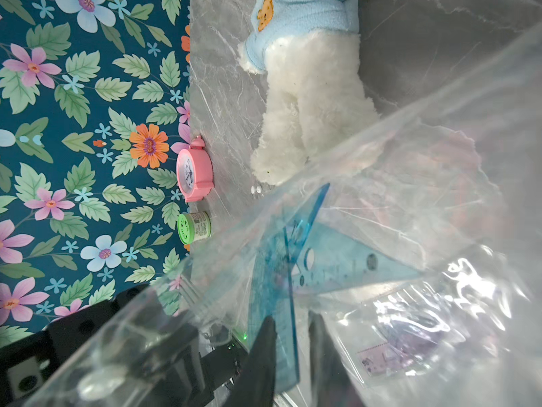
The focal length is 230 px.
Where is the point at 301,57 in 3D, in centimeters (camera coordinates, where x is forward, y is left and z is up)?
(21.4, -3.0, 13.1)

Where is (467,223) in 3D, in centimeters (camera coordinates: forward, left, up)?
(19.7, -18.1, -1.7)

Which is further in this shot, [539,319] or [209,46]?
[209,46]

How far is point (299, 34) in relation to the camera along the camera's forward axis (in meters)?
0.206

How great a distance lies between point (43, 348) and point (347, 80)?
0.256m

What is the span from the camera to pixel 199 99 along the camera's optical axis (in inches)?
21.23

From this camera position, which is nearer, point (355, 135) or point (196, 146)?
point (355, 135)

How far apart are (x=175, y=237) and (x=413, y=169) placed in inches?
26.72

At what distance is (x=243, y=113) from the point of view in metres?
0.422

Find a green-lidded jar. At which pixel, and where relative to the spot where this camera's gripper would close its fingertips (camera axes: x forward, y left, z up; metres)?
(193,228), offset (0.441, 0.183, -0.003)

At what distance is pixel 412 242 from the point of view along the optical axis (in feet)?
0.767

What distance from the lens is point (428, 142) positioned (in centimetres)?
21.3

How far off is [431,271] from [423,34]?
21.8 cm

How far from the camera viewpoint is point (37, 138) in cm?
48.2

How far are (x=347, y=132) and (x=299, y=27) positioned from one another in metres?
0.112

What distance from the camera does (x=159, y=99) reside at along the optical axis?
60.1cm

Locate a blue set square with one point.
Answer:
[277, 281]

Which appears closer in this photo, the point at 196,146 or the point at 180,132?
the point at 196,146

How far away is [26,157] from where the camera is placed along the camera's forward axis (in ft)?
1.573
